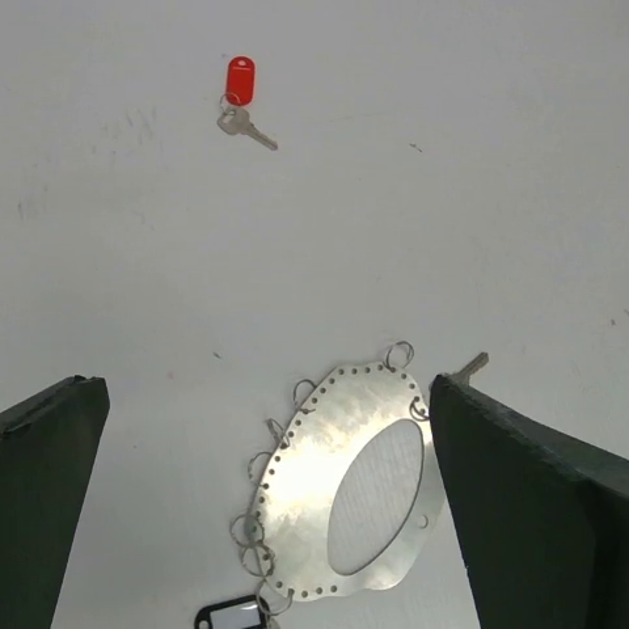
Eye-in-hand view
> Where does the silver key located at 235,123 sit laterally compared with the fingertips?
Left 1.1 inches
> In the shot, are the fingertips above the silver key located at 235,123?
No
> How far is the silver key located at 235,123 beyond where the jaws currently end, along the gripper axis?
Around 13.3 inches
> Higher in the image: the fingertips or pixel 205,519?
The fingertips
